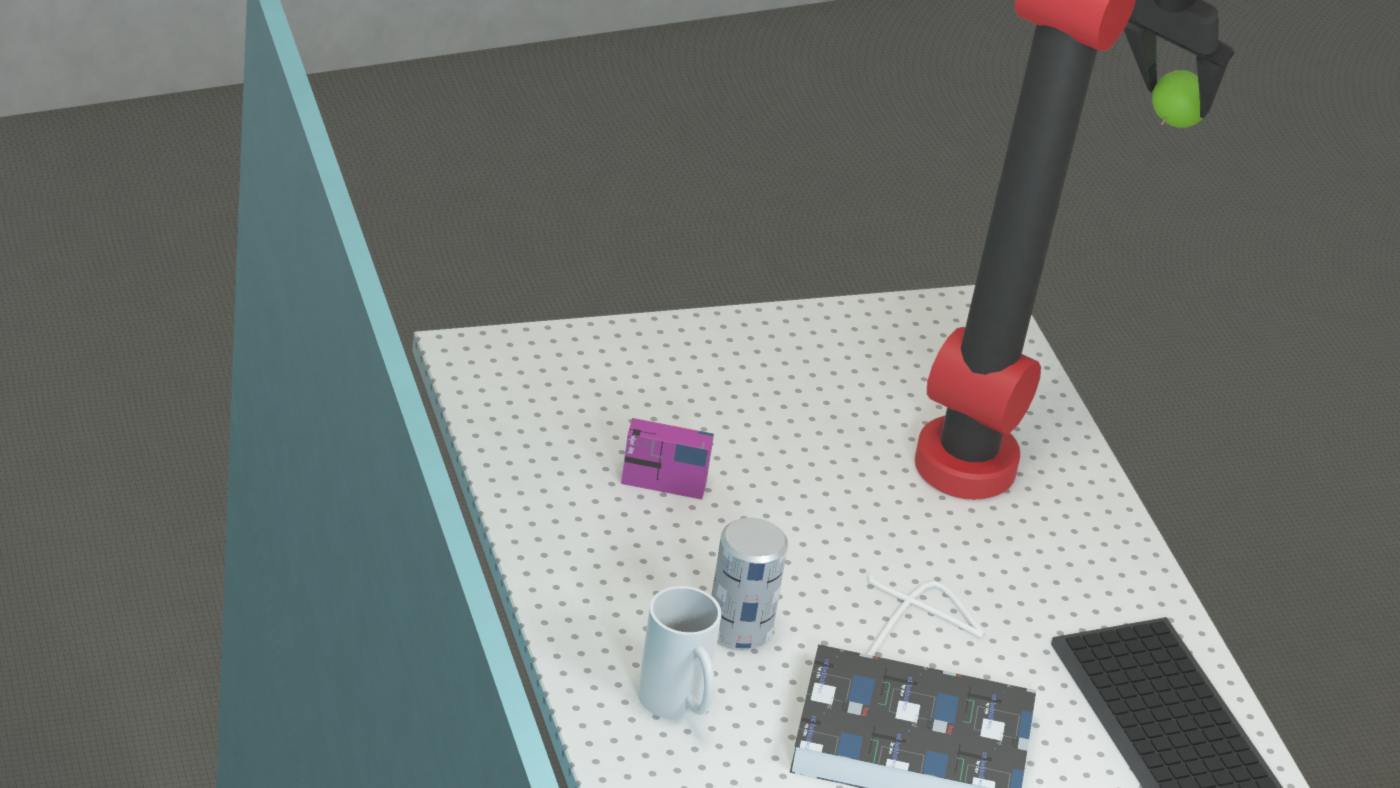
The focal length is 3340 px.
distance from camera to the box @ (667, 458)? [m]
3.44 meters
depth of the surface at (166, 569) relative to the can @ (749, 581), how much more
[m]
1.42 meters
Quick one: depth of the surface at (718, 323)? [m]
3.71 meters
